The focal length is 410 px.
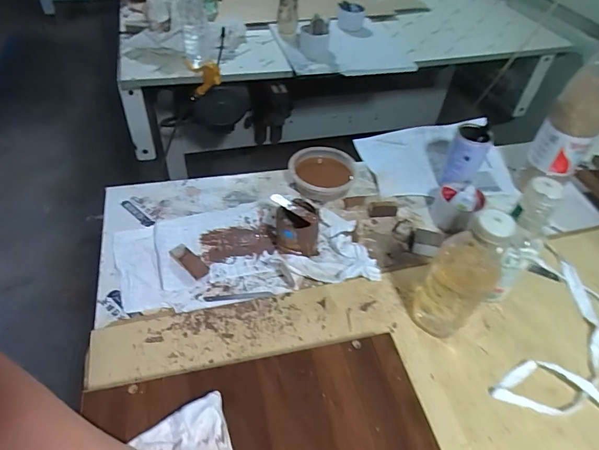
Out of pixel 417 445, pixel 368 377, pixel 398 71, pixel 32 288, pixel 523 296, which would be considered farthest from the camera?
pixel 32 288

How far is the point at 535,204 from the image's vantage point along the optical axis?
0.49 m

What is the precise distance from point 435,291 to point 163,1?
102.1 centimetres

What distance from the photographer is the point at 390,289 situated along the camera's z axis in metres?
0.61

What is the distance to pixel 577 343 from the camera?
0.57 metres

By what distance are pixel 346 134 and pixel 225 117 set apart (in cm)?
80.9

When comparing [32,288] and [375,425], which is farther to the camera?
[32,288]

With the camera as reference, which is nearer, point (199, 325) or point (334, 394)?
point (334, 394)

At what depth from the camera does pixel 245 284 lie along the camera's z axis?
2.002 feet

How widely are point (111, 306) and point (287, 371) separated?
10.85 inches

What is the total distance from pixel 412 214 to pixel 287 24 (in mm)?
745

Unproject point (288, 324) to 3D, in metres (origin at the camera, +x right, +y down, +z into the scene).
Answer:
(-0.015, 0.135, 0.557)

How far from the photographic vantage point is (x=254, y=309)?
567 millimetres

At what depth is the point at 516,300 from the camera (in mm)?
614

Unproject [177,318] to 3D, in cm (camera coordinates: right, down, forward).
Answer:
(-16.4, 12.6, 54.8)

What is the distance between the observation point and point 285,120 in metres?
1.60

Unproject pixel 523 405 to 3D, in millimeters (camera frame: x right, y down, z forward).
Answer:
(276, 221, 502)

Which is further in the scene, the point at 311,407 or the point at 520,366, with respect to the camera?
the point at 520,366

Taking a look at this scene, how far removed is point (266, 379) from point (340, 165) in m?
0.45

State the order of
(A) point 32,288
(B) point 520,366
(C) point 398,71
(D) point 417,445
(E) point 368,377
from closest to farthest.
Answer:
(D) point 417,445, (E) point 368,377, (B) point 520,366, (C) point 398,71, (A) point 32,288

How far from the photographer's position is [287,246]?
0.62m

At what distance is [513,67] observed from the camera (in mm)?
1282

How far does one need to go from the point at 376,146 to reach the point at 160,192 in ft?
1.49
